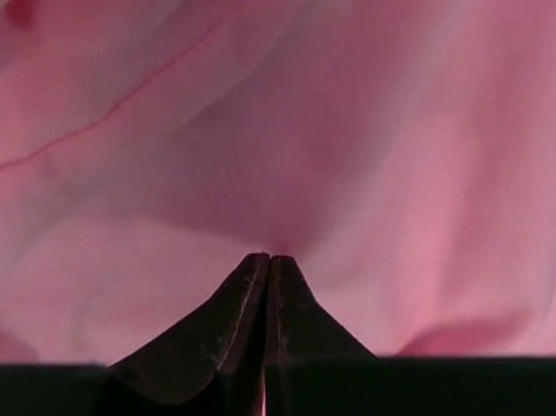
The camera is separated from the point at (318,225) by 16.7 cm.
The point at (91,230) and the point at (397,11) sit about 9.3 cm from each other.
In this image, the depth of the point at (288,145) is roughly 15.0 cm.
Going straight from the point at (318,225) to the point at (288,145) covers 2.8 cm.
